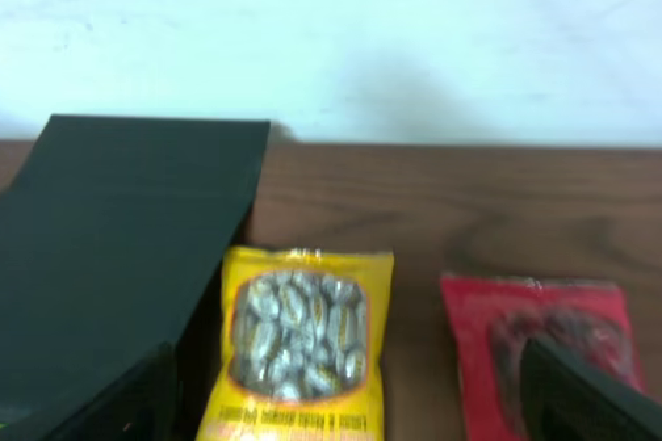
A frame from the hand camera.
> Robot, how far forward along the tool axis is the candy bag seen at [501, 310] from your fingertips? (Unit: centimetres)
12.9 centimetres ahead.
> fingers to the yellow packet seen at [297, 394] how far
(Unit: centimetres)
It measures 14.5 centimetres.
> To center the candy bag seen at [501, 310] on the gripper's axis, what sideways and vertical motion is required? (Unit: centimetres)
Move the gripper 9.1 centimetres right and 8.0 centimetres down.
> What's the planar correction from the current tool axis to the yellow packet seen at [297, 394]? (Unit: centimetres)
Move 2.4 centimetres left and 10.8 centimetres down.
